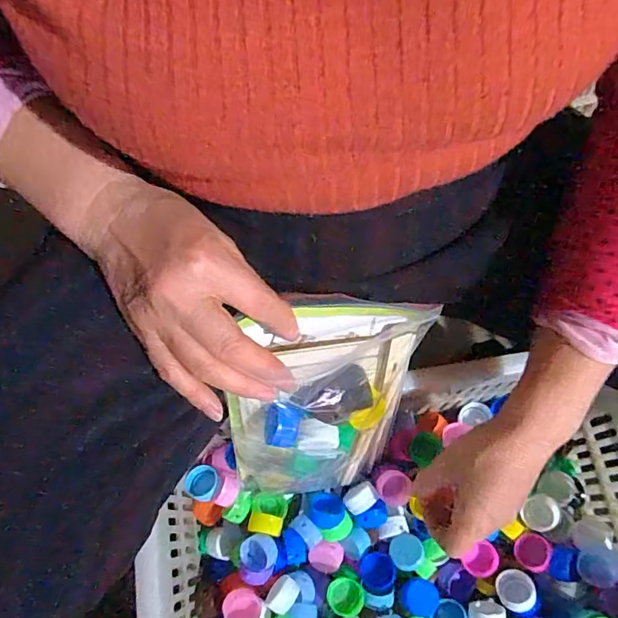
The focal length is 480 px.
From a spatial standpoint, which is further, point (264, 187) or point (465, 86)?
point (264, 187)

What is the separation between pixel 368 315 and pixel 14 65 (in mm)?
254

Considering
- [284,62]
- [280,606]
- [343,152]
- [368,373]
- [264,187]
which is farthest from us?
[280,606]

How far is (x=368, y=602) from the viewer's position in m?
0.41

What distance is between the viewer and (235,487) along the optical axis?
44.2 centimetres

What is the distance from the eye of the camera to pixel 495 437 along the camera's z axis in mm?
326

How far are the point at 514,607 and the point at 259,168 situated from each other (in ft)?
1.37

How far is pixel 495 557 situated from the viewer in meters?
0.42

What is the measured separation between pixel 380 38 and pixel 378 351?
197 millimetres

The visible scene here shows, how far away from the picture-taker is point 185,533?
0.42 metres

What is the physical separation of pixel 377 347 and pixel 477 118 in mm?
164

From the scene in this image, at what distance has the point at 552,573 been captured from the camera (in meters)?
0.41

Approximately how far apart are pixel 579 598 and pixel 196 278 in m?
0.42

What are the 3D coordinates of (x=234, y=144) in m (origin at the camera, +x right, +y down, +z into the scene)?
(-0.033, -0.071, 0.229)

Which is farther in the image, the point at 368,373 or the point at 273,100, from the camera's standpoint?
the point at 368,373

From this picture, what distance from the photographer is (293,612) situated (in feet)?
1.30

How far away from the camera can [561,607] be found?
39.4 centimetres

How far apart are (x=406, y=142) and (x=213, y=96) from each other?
87mm

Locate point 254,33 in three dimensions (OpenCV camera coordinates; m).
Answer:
(-0.021, -0.101, 0.201)

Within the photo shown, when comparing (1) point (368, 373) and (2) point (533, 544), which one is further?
(2) point (533, 544)

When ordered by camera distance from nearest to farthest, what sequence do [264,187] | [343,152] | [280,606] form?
[343,152]
[264,187]
[280,606]

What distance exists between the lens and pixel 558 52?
0.676ft

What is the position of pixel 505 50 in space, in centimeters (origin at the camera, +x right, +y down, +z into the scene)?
(7.5, -9.6, 20.1)
